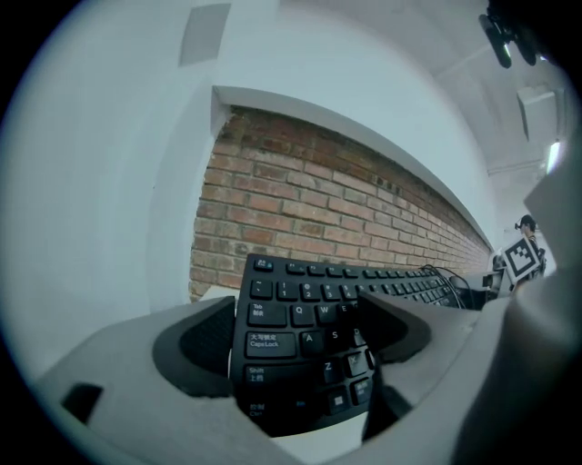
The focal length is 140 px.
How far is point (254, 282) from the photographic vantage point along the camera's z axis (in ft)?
0.312

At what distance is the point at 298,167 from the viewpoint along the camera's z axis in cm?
49.3

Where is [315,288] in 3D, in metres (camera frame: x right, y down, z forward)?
(0.017, 0.045, 0.103)

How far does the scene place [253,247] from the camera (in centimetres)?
46.8

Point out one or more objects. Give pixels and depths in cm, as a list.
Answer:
- keyboard (300, 313): 8.7 cm

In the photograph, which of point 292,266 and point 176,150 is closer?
point 292,266

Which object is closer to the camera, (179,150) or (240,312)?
(240,312)

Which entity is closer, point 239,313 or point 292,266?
point 239,313

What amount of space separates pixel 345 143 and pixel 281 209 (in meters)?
0.413

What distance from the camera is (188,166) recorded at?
0.335m

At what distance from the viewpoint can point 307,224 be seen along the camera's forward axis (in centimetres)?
50.6

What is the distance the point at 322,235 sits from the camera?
519mm

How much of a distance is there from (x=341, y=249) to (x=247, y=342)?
0.522 metres

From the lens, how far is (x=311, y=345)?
2.83 inches

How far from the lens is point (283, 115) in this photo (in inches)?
18.48

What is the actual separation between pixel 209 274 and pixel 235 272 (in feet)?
0.316

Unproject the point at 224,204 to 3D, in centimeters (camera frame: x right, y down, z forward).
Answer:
(-24.1, -9.1, 44.4)

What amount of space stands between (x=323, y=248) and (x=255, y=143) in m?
0.475
